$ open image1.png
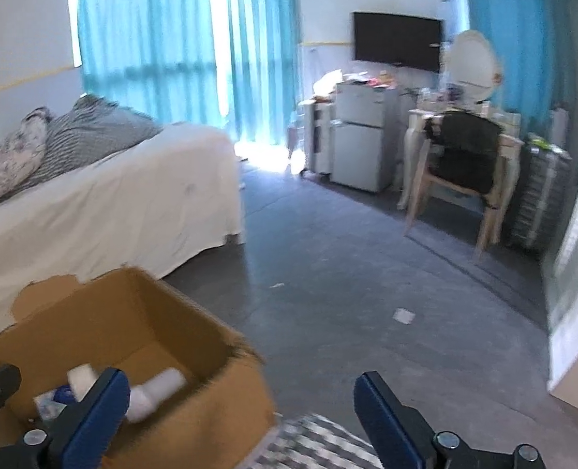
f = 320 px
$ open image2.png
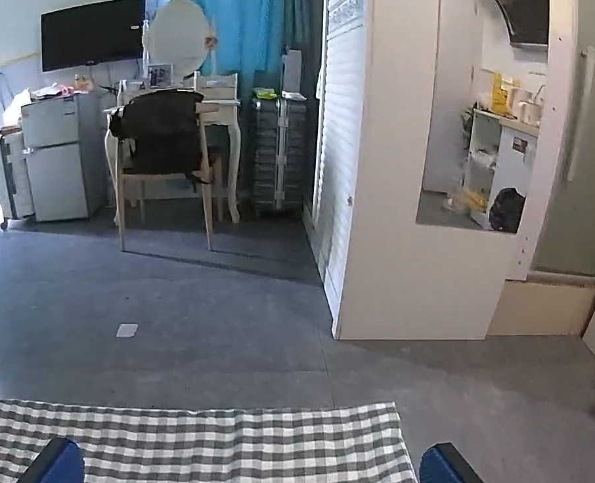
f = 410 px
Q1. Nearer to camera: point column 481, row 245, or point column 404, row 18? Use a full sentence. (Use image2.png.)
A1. Comparing how far point column 481, row 245 and point column 404, row 18 are from the camera, the nearer is point column 404, row 18.

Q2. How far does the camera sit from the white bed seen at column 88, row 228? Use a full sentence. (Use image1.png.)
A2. Seen from the camera, the white bed seen at column 88, row 228 lies at a depth of 0.91 metres.

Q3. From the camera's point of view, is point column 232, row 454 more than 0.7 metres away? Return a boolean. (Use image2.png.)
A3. False

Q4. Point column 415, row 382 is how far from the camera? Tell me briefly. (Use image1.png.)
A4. The camera depth at point column 415, row 382 is 0.91 metres.

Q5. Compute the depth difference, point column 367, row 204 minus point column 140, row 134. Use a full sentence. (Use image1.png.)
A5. Relative to the camera, point column 367, row 204 is deeper than point column 140, row 134 by 0.83 metres.

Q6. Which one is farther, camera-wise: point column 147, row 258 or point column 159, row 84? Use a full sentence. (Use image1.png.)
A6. Of point column 147, row 258 and point column 159, row 84, the more remote from the camera is point column 159, row 84.

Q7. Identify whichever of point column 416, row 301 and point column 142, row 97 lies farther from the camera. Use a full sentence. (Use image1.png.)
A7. Between point column 142, row 97 and point column 416, row 301, the one that lies farther from the camera is point column 142, row 97.

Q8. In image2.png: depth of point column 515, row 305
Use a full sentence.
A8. Seen from the camera, point column 515, row 305 lies at a depth of 1.40 metres.

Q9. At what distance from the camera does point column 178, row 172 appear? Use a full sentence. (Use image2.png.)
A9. The distance between the lens and point column 178, row 172 is 1.73 metres.

